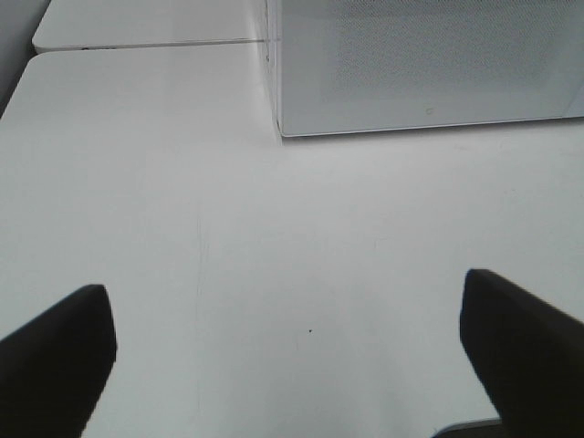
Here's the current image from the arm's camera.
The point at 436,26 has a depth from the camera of 0.43 meters.
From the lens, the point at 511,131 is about 0.54 meters away.
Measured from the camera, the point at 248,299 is 0.39 meters away.
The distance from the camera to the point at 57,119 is 0.56 meters.
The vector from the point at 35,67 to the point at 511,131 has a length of 0.64 meters.
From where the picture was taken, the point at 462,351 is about 0.36 meters away.
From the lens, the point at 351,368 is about 0.35 meters away.
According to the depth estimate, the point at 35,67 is 0.64 meters from the camera.
